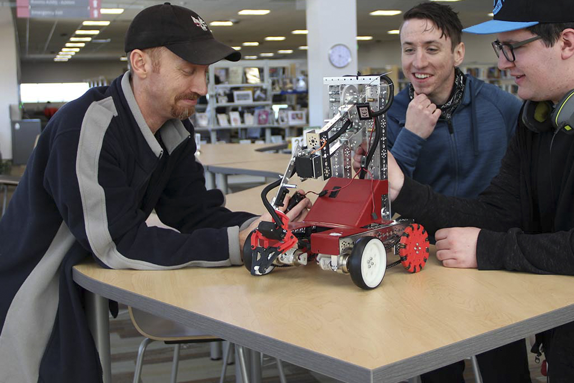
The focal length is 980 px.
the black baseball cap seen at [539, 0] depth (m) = 1.98
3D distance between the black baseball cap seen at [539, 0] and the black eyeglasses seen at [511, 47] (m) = 0.11
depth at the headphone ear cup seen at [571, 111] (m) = 1.98
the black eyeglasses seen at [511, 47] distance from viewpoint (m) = 2.03
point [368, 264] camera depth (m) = 1.92
